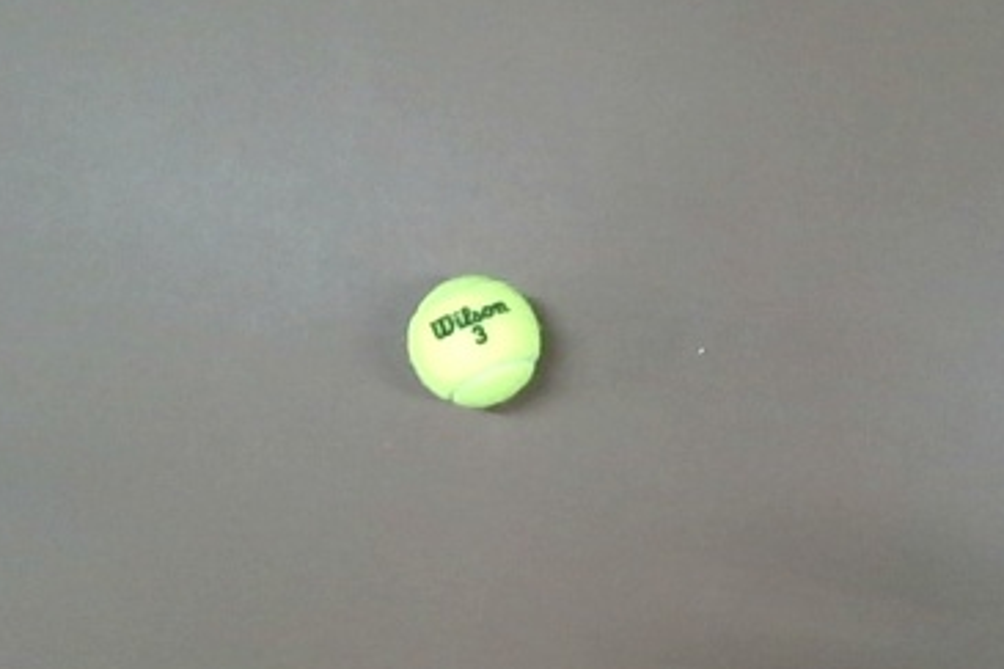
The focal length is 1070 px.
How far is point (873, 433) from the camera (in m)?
0.60
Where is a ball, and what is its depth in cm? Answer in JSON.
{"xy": [471, 331], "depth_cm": 53.8}
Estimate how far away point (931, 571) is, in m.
0.60
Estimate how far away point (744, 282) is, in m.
0.60
